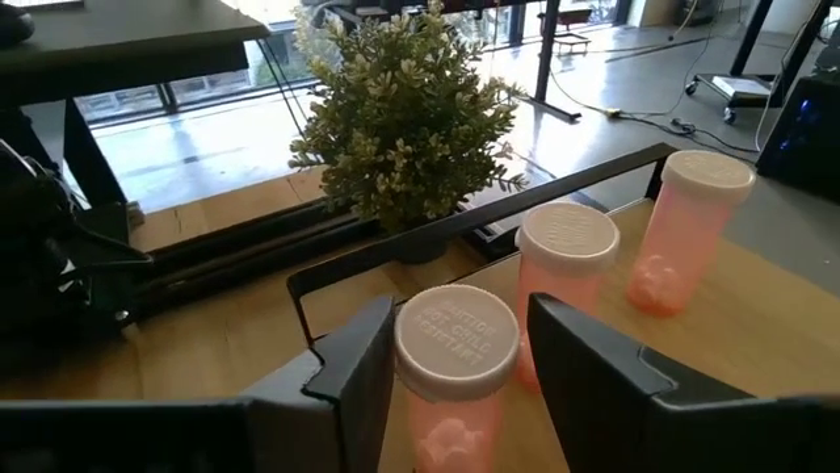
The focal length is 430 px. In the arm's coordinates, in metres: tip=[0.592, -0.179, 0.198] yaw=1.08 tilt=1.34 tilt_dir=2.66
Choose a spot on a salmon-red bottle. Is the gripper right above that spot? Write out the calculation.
Salmon-red bottle: at (452, 375)
Where the gripper would land: (469, 308)
Gap right in the picture ≈ -0.006 m
Gap up in the picture ≈ -0.025 m
Picture right, in the arm's axes = (cos(yaw), sin(yaw)) = (cos(1.08), sin(1.08)) = (0.471, 0.882)
Picture up, in the arm's axes = (-sin(yaw), cos(yaw)) = (-0.882, 0.471)
Move = gap right * picture right + gap up * picture up = -0.006 * (0.471, 0.882) + (-0.025) * (-0.882, 0.471) = (0.019, -0.017) m
Target = tip + move = (0.592, -0.179) + (0.019, -0.017) = (0.611, -0.196) m
Length of the move = sqrt(0.019^2 + (-0.017)^2) = 0.025 m
Lined up (within 0.02 m)? 0.025 >= 0.02, so no
